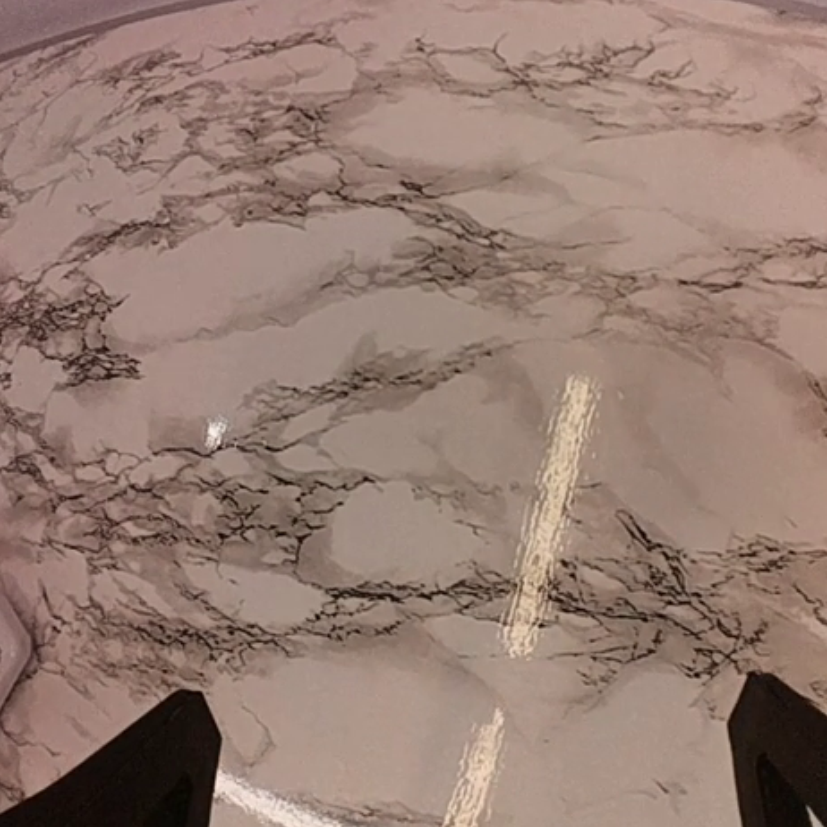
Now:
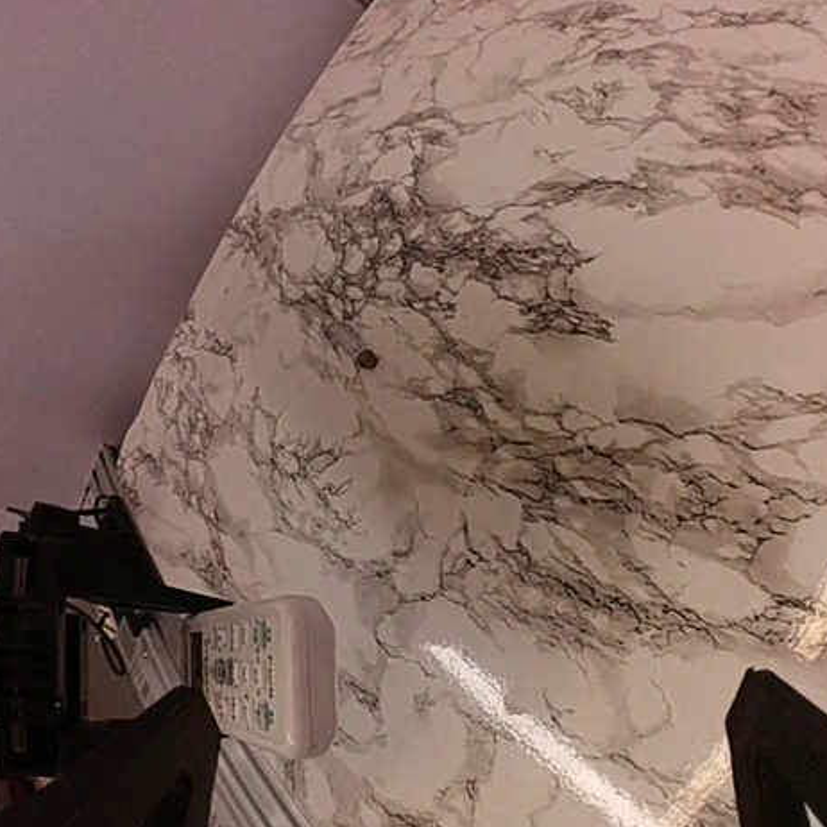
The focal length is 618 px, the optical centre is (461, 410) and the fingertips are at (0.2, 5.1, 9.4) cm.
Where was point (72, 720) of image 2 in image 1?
out of view
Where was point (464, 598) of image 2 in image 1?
[60, 666]
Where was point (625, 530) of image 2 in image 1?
[176, 560]
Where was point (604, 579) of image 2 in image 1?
[169, 614]
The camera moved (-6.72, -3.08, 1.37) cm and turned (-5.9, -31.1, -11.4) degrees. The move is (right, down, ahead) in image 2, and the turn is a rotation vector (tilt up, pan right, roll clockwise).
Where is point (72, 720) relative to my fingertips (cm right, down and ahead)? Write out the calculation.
Same point in image 1: out of view, so can't triangulate
Depth by eye ≈ 18.9 cm
Right of the camera ≈ -15.4 cm
Down from the camera ≈ 12.2 cm
From the fingertips = (right, down, depth) - fingertips = (-15.4, 12.2, 18.9) - (0.2, 5.1, 9.4) = (-15.6, 7.1, 9.5) cm
Between the fingers? no
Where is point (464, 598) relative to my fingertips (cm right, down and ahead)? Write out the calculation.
Same point in image 1: (60, 666)
Lens distortion: too large to triangulate
Depth by eye ≈ 34.3 cm
Right of the camera ≈ 0.1 cm
Down from the camera ≈ 10.7 cm
From the fingertips = (right, down, depth) - fingertips = (0.1, 10.7, 34.3) - (0.2, 5.1, 9.4) = (-0.1, 5.6, 24.9) cm
Between the fingers? no
